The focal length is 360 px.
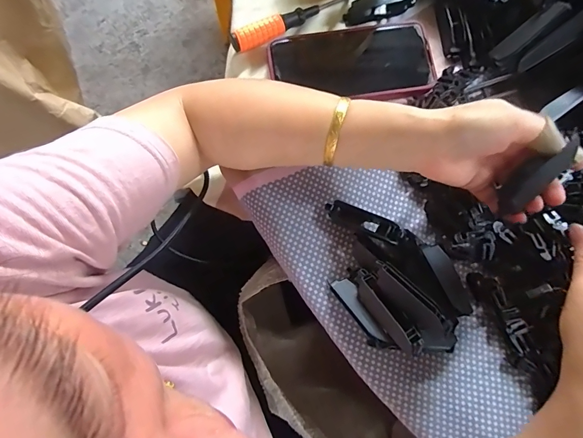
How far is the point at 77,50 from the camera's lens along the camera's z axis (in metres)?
1.346

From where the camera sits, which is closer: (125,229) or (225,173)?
(125,229)

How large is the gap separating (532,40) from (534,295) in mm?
237

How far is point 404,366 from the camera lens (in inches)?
12.53

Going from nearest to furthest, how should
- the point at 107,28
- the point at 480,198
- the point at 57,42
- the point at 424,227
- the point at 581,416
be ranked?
the point at 581,416 → the point at 480,198 → the point at 424,227 → the point at 57,42 → the point at 107,28

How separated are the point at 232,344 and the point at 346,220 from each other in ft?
0.645

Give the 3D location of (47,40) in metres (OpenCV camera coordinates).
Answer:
(-0.694, -0.505, 1.026)

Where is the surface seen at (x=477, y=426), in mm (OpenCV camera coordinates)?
(158, 176, 308)

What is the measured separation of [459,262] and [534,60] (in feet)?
0.686

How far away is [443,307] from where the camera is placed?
0.961ft

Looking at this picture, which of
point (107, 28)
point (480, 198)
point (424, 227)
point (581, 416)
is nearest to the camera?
point (581, 416)

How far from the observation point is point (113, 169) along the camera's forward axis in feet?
0.835

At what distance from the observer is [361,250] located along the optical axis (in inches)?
12.70

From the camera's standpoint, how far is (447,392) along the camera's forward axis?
0.314m

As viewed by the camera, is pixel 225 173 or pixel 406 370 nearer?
pixel 406 370

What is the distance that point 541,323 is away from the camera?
312 mm

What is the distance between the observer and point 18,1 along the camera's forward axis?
945 millimetres

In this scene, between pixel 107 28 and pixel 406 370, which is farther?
pixel 107 28

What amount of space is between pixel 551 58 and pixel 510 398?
31.5 centimetres

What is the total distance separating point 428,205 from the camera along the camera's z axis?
0.340m

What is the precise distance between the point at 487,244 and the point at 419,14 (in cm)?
25.0

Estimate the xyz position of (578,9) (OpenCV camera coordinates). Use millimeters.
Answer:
(256, -187, 323)

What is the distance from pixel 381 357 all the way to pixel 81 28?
1638 millimetres
